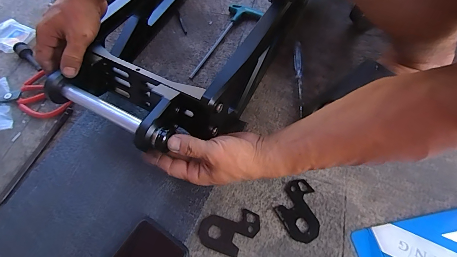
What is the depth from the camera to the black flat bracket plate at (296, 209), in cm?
37.1
